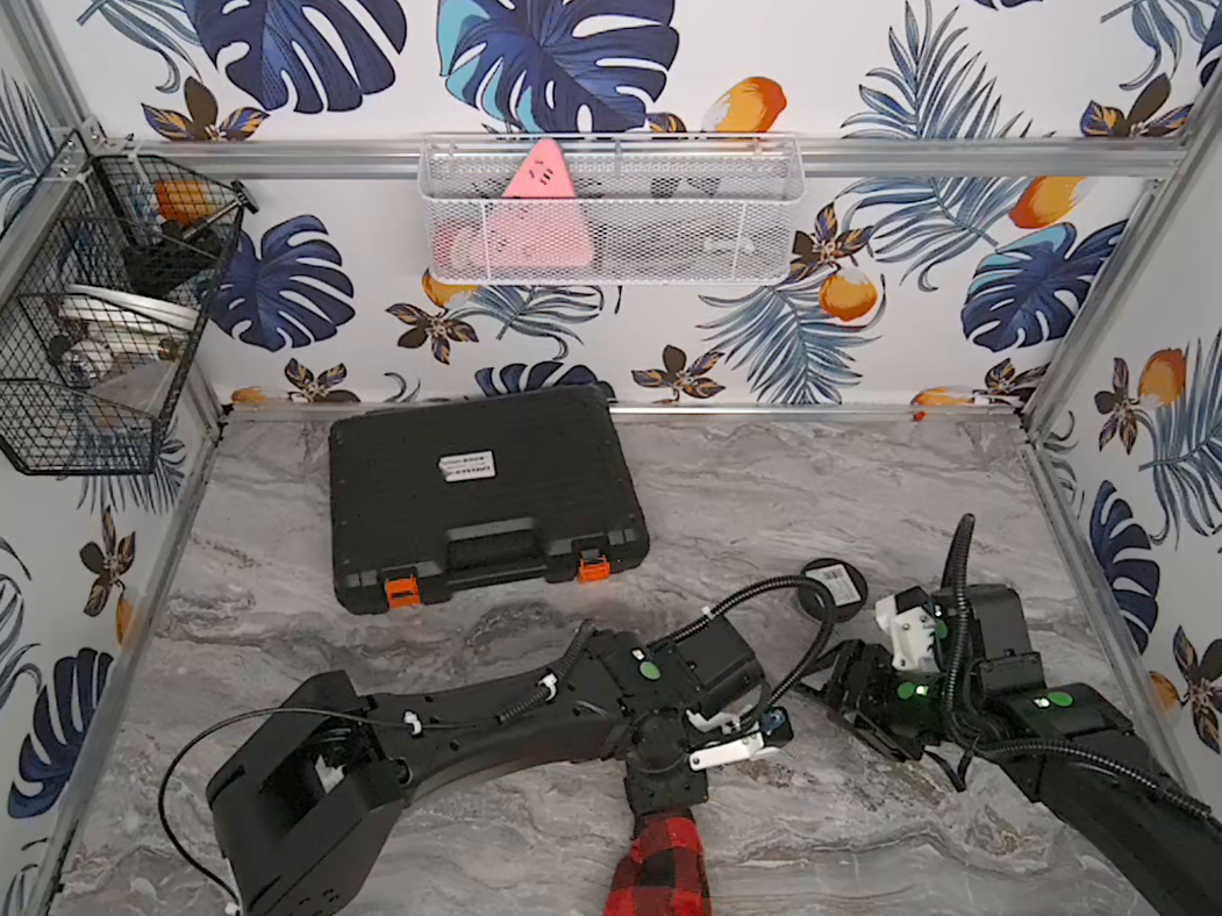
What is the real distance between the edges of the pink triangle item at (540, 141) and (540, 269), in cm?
13.1
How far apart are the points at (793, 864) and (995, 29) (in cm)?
84.8
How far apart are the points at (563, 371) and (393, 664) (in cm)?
48.6
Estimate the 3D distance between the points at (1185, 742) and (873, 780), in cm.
37.4
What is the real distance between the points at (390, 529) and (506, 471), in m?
0.160
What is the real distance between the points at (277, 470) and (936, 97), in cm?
91.3
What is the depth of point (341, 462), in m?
1.101
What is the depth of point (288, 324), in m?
1.176
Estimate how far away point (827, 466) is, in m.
1.185
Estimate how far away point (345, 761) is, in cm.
51.0
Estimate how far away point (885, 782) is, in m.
0.908
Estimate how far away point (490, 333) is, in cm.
118.4
